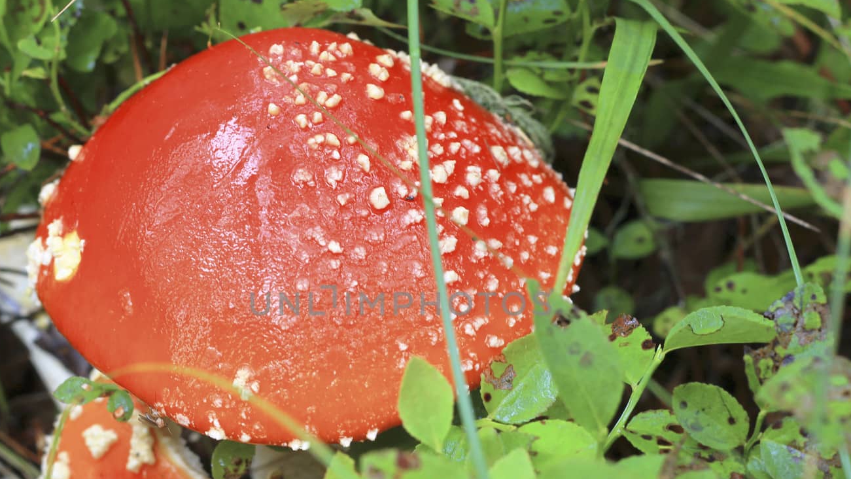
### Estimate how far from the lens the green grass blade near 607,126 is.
21.4 centimeters

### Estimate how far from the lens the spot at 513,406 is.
19.0 centimeters

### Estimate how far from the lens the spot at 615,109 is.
21.6 centimeters

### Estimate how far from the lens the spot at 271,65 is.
21.3 centimeters

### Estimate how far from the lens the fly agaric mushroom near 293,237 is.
19.9 centimeters

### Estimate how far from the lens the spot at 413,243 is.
20.2 centimeters

